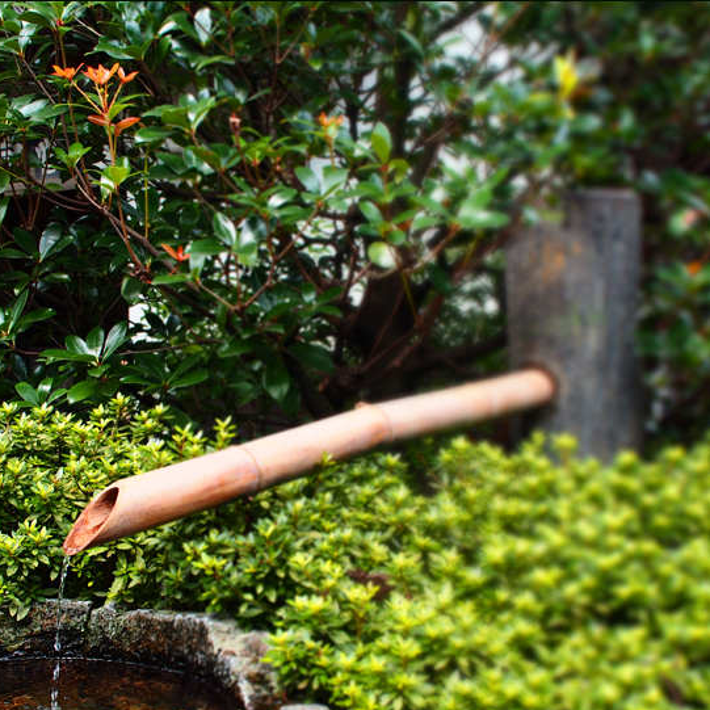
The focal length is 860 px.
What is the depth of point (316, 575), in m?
1.654
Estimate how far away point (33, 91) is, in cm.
190.2
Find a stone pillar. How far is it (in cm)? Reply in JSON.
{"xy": [583, 318], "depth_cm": 149.3}
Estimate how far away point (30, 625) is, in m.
1.851
